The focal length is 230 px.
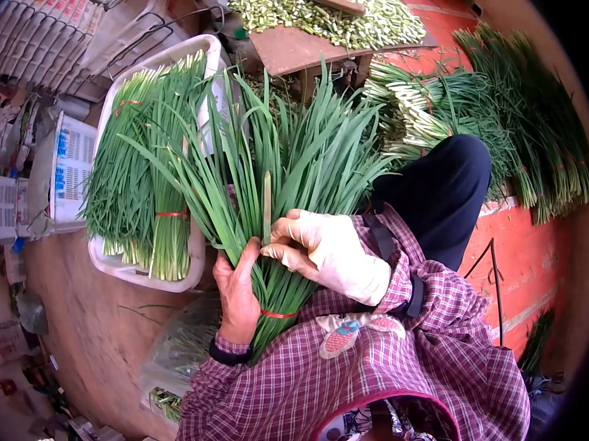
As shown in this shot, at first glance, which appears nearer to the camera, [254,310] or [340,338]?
[340,338]

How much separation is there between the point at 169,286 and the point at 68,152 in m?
1.105

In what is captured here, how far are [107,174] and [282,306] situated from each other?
58.0cm

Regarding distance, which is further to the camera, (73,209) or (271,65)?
(73,209)

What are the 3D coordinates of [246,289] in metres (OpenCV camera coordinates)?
(-0.060, 0.090, 0.278)

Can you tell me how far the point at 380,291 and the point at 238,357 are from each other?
0.215m

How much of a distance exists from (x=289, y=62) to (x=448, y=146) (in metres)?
0.319

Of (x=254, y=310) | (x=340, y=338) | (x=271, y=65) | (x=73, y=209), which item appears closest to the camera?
(x=340, y=338)

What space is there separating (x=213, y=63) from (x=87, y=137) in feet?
3.701

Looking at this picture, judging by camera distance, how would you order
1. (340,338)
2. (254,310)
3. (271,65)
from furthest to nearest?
1. (271,65)
2. (254,310)
3. (340,338)

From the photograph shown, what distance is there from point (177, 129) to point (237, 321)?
0.415 meters

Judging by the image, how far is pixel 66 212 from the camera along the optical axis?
63.5 cm

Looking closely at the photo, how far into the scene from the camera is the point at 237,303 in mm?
268

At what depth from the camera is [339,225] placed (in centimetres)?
24.5

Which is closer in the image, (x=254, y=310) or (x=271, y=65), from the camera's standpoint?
(x=254, y=310)

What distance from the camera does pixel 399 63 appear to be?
684 mm

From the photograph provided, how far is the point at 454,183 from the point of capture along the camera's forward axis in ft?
0.953

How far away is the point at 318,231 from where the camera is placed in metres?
0.228

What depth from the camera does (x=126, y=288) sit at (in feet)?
2.864

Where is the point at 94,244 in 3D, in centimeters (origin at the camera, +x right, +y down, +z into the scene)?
(-63.7, 7.7, 51.0)

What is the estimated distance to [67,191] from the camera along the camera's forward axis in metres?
0.696

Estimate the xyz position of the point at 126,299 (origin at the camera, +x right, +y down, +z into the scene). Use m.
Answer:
(-0.847, 0.414, 0.867)

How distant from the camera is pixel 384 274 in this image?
24.4cm
